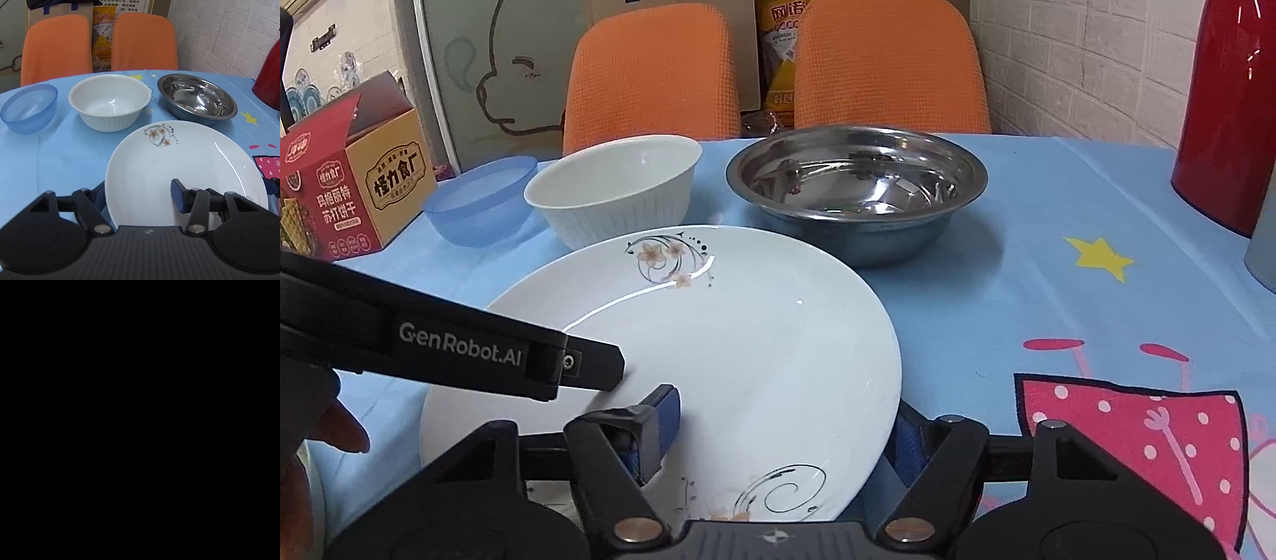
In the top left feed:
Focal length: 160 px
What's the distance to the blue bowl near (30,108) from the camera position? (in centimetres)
23.2 centimetres

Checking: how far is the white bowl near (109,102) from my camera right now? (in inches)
10.3 inches

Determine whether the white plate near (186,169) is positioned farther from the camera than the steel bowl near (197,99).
no

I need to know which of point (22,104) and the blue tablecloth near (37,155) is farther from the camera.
point (22,104)

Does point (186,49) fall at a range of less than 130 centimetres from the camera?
yes

